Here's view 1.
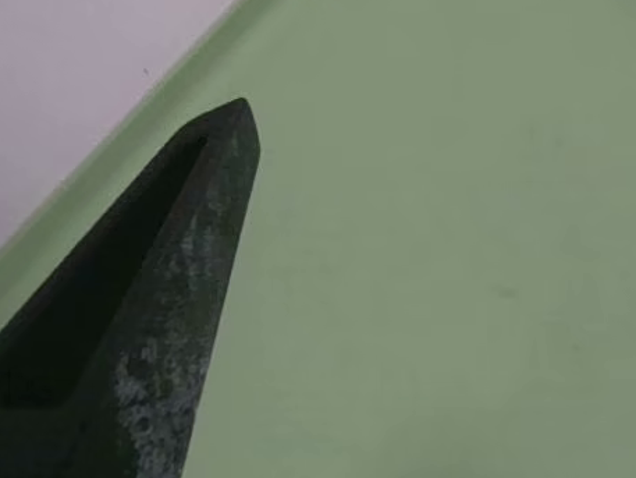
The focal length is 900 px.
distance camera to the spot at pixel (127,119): 332 millimetres
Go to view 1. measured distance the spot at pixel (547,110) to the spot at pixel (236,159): 207 millimetres
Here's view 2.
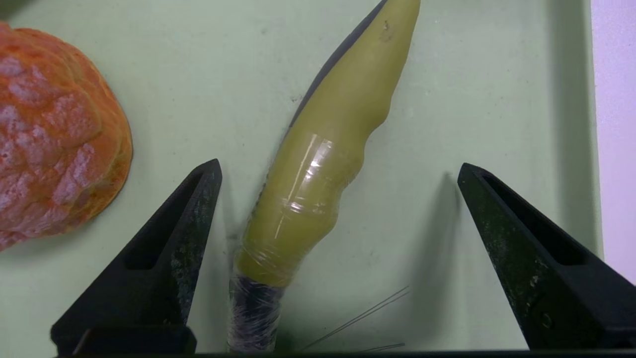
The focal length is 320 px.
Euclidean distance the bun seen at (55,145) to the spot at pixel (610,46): 207 millimetres
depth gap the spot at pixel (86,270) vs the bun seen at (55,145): 41 millimetres
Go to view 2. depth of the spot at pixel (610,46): 134 millimetres
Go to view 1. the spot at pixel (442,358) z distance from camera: 281 millimetres
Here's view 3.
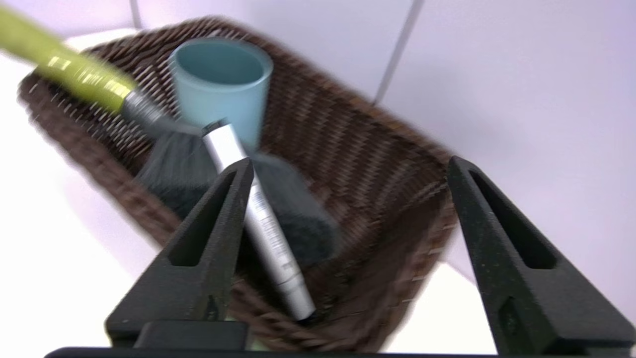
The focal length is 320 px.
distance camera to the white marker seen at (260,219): 206 millimetres
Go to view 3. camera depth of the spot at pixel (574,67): 186 millimetres
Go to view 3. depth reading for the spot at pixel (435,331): 273 millimetres
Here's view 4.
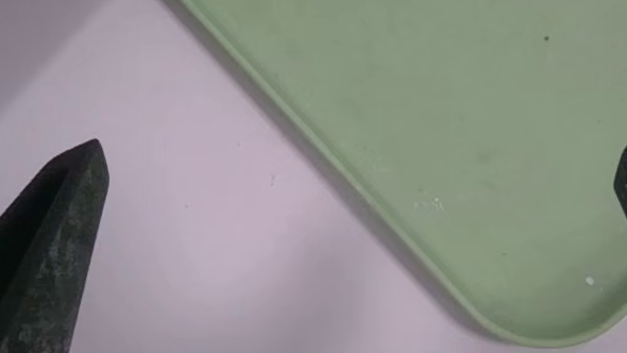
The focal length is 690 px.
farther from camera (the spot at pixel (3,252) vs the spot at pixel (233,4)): the spot at pixel (233,4)
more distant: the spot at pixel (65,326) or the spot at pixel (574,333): the spot at pixel (574,333)
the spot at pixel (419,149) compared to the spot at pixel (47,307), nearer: the spot at pixel (47,307)
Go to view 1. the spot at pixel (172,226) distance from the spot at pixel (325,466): 193 millimetres
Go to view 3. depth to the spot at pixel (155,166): 201 millimetres
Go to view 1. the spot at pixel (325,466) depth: 280 millimetres
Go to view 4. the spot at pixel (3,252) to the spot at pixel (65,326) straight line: 16 millimetres
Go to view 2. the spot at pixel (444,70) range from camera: 131 millimetres
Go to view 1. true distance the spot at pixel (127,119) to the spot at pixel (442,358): 140 millimetres
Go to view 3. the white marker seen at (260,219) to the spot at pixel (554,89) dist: 200 millimetres
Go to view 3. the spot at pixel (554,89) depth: 196 millimetres
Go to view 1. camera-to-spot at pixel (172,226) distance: 100 millimetres
